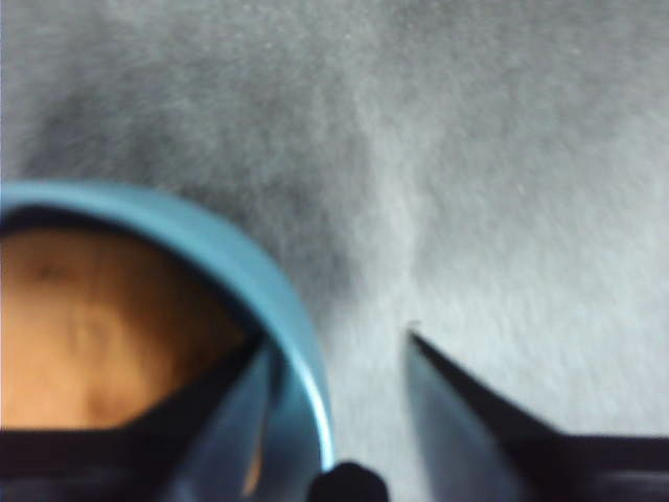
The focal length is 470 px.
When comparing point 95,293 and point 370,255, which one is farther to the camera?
point 370,255

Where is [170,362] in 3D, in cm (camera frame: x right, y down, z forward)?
(-4.0, 2.6, 10.9)

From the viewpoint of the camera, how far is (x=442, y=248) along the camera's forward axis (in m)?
0.15

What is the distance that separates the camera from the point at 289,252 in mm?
155

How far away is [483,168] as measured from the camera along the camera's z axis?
0.14 m

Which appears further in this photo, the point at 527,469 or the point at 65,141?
the point at 65,141

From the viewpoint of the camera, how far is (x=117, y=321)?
108 mm

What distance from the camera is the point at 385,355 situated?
16.5 cm

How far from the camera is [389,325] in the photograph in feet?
0.53

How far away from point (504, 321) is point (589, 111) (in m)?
0.07

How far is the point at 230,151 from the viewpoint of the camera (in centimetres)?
14.5

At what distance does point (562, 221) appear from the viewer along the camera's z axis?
143mm

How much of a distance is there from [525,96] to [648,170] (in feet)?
0.14

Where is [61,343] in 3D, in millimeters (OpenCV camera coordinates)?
(-63, 21, 106)

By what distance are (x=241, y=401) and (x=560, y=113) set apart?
114 mm

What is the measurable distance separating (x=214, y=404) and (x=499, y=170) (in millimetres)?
102

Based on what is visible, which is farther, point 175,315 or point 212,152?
point 212,152

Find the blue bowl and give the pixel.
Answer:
[283, 304]
